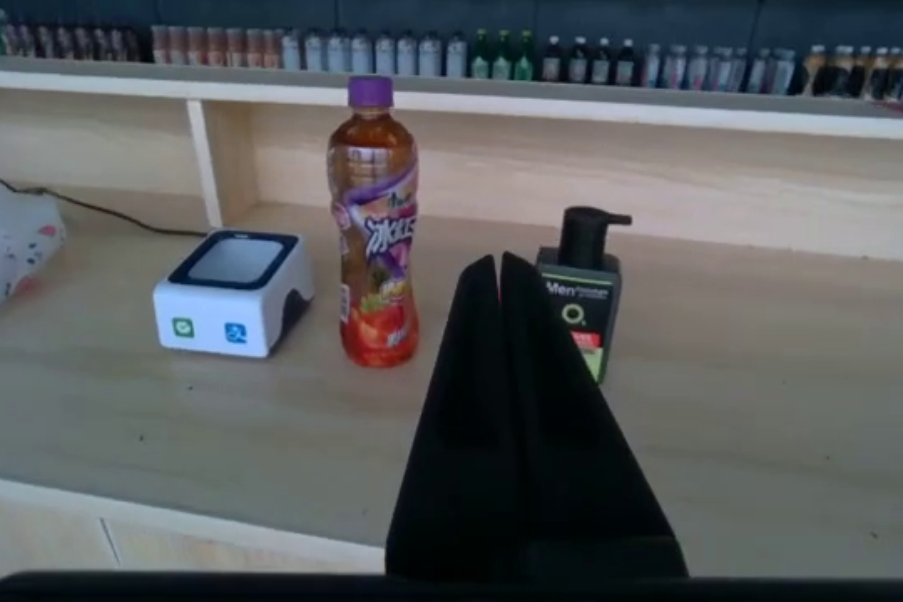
Operator: gripper aperture needed for the bottle @ (370, 144)? [cm] Reply in plain English.
Robot: Side to side, the width of the bottle @ (370, 144) is about 5.4 cm.
Operator: How long is it, the bottle @ (370, 144)? [cm] Reply in plain English.
Robot: In the real world, the longest dimension of the bottle @ (370, 144) is about 20.2 cm.
